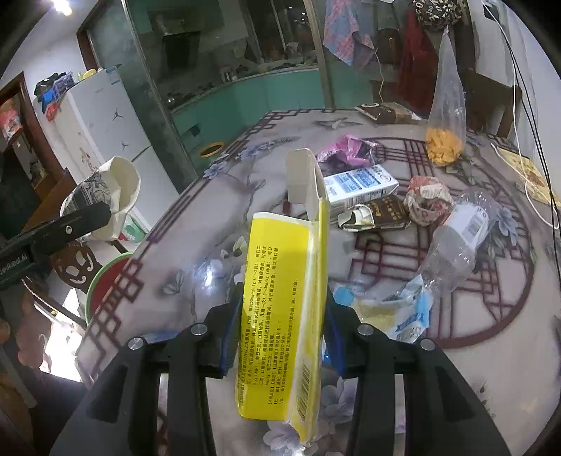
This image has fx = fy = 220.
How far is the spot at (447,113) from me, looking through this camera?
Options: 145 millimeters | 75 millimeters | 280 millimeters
280 millimeters
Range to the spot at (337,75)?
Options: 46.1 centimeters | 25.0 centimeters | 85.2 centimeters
85.2 centimeters
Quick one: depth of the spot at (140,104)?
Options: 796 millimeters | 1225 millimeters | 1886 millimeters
1225 millimeters
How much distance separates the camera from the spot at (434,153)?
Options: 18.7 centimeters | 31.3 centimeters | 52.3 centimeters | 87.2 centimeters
31.3 centimeters
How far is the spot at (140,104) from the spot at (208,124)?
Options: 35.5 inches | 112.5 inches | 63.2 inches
35.5 inches
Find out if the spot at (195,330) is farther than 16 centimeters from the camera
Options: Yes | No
No
